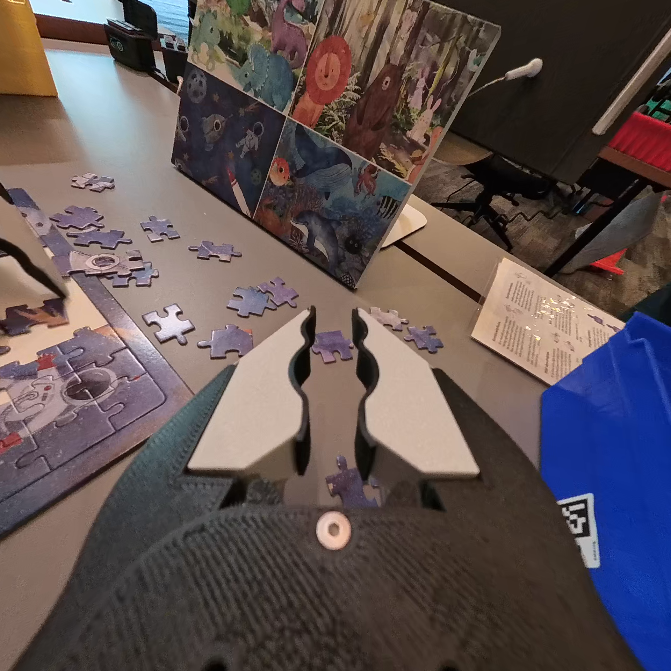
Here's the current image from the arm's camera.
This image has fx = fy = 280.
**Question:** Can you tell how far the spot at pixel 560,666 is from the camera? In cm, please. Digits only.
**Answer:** 3.7

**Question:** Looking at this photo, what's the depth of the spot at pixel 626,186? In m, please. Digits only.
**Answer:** 1.150

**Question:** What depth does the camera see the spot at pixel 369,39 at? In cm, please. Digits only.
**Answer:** 23.6

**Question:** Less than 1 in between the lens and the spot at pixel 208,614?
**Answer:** no

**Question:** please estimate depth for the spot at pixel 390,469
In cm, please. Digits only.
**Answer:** 6.9

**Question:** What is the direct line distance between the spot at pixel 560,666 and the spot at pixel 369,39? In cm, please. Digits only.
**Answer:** 35.3

